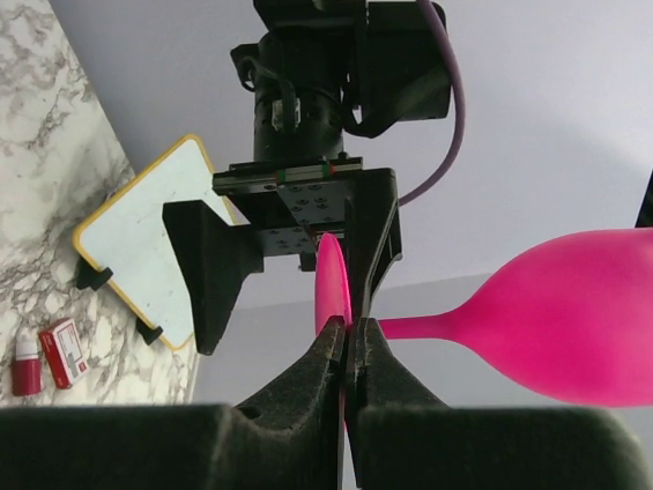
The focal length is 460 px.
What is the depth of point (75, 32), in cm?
61.5
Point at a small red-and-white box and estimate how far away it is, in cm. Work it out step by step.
Pixel: (60, 340)
Opposite edges: (54, 323), (74, 382)
Apparent size = sqrt((74 - 54)^2 + (382 - 323)^2) = 62 px
True size: about 6.9 cm
Depth = focal length * true size / apparent size = 460 * 6.9 / 62 = 51.2 cm
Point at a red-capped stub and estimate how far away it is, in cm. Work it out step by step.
Pixel: (27, 363)
Opposite edges: (26, 338), (26, 395)
Apparent size = 395 - 338 = 57 px
True size: about 5.5 cm
Depth = focal length * true size / apparent size = 460 * 5.5 / 57 = 44.4 cm
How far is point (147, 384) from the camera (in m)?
0.678
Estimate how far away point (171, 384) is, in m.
0.755
